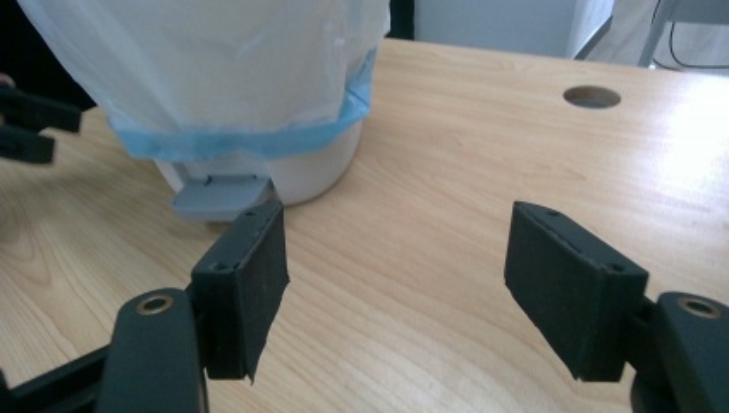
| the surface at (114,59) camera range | 20.6 cm |
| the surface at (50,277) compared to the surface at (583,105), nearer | The surface at (50,277) |
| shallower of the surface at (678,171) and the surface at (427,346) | The surface at (427,346) |
